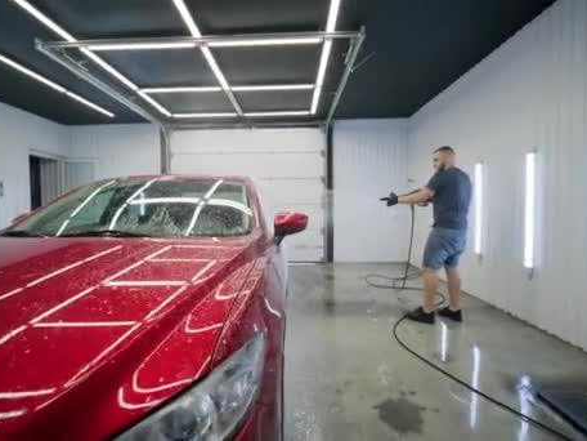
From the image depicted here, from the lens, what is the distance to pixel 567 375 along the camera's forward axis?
85.2 inches

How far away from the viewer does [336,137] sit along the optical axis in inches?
249

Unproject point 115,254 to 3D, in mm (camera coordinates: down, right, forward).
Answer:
(115, -599, 1033)

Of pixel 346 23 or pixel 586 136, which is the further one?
pixel 346 23

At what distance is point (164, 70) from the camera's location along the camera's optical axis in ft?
13.0

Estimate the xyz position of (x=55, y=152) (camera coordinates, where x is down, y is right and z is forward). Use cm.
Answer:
(-134, -472, 605)

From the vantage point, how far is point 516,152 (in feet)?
11.0

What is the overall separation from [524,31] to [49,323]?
4286 millimetres

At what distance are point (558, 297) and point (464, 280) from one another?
154 cm

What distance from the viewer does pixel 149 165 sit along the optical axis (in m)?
6.35

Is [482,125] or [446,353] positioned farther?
[482,125]

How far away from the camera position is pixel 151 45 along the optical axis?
10.9 feet

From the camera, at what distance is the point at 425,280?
3.03 metres

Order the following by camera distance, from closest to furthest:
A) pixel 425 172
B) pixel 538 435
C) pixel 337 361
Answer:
pixel 538 435, pixel 337 361, pixel 425 172

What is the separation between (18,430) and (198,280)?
0.48m

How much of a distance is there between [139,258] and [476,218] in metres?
4.04

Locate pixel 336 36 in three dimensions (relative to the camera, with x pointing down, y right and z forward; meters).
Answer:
(-1.81, 0.41, 3.20)

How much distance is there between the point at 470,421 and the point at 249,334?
1612 mm

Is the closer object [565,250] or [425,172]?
[565,250]

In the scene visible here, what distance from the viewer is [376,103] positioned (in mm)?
5507

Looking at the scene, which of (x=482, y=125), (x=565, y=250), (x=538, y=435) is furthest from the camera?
(x=482, y=125)

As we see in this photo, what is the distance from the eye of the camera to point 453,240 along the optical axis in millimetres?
2993

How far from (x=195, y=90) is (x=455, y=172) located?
366cm
